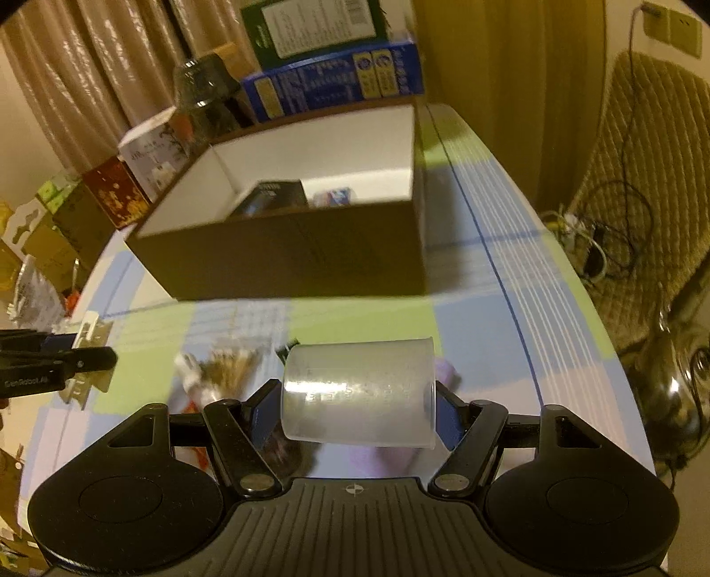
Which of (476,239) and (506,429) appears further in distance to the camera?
(476,239)

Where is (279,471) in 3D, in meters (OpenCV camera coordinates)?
(-0.056, 0.122, 0.222)

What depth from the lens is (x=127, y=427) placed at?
6.8 centimetres

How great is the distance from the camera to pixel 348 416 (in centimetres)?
12.8

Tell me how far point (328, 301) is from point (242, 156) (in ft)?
1.027

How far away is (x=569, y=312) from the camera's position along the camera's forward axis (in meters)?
0.271

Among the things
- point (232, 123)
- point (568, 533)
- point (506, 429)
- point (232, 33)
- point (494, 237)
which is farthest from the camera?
point (232, 33)

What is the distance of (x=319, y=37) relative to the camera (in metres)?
0.362

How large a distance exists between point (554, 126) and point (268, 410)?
90.9cm

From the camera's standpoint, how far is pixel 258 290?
0.361 m

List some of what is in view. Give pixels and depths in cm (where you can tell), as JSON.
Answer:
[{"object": "open brown box", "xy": [289, 253], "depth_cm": 30.2}, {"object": "clear plastic cup", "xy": [360, 393]}]

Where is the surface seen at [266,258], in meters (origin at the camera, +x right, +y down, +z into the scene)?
(-0.085, -0.047, 0.312)

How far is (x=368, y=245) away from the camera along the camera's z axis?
0.910ft

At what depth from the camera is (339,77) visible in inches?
16.18

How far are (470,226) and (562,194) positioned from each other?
695mm

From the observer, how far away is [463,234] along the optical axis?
0.363 metres

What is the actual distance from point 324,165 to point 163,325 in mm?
331

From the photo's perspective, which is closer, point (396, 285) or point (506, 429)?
point (506, 429)
